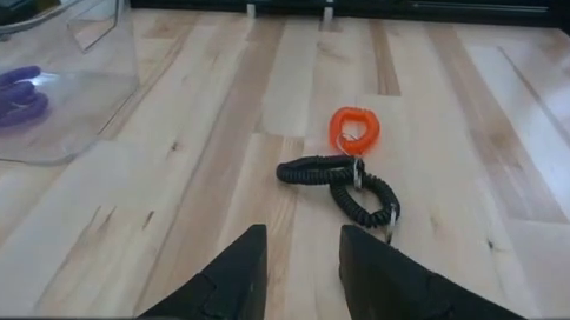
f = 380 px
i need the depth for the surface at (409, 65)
The camera sees the surface at (409, 65) at a depth of 44.4 cm.
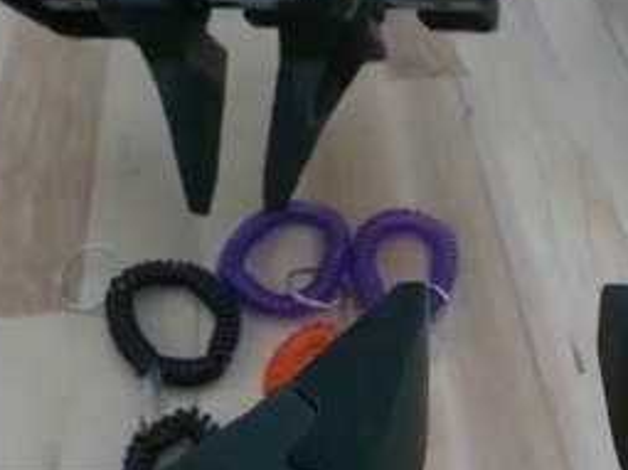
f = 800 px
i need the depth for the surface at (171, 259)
The camera sees the surface at (171, 259) at a depth of 31.9 cm.
